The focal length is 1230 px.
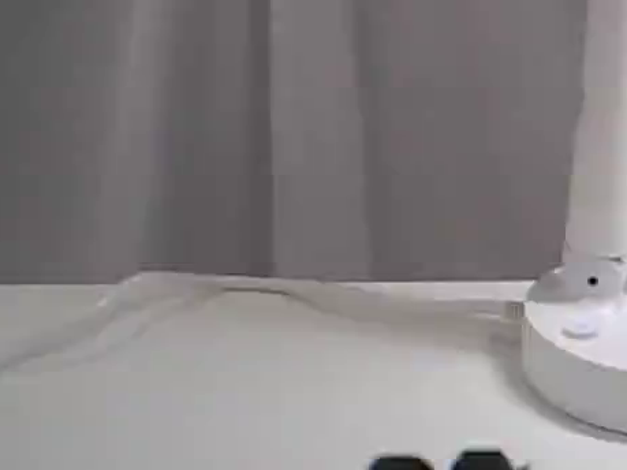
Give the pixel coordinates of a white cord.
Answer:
(18,358)

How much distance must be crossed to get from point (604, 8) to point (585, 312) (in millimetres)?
146

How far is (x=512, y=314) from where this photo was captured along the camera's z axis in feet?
2.149

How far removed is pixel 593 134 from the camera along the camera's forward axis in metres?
0.564

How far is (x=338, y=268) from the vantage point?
1475 mm

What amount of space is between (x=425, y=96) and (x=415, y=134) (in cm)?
4.6

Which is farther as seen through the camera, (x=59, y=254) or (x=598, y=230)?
(x=59, y=254)

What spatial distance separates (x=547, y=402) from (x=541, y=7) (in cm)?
86.2

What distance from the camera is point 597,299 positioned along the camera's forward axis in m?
0.593

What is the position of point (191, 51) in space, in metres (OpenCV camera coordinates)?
(-0.139, -0.211, 1.436)

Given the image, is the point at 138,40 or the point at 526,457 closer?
the point at 526,457

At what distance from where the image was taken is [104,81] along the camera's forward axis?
146.7 cm

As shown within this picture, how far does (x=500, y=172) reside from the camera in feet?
4.632

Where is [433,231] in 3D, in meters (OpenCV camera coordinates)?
(0.142, -0.004, 1.445)

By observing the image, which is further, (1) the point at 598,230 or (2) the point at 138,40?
(2) the point at 138,40

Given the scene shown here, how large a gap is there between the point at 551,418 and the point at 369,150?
2.919 ft

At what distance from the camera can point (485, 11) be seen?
4.480ft

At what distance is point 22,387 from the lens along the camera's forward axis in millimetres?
622
